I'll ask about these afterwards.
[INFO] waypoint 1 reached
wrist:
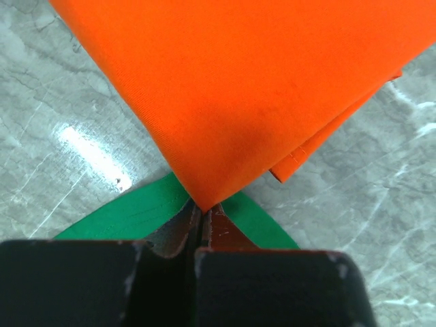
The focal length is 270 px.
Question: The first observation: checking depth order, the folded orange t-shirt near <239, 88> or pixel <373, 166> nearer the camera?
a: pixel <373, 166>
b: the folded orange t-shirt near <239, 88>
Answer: b

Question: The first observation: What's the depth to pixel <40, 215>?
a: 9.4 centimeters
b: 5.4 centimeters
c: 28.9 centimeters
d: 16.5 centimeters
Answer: d

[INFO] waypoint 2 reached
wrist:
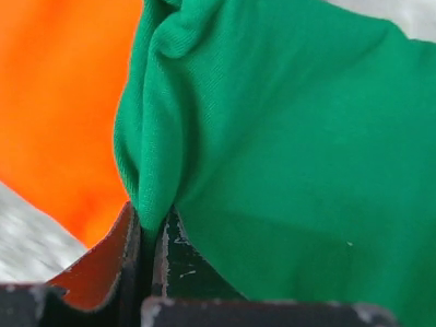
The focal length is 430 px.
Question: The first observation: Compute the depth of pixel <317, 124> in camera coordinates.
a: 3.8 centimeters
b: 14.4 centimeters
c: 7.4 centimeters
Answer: b

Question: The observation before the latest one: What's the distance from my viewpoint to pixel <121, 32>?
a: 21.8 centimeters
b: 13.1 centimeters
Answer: b

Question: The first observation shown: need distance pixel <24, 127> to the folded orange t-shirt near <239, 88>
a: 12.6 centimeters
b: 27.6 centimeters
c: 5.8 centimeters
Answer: a

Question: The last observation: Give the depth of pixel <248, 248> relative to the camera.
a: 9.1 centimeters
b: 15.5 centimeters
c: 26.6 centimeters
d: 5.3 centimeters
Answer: b

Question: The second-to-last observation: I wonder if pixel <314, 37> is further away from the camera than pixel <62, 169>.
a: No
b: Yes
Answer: a

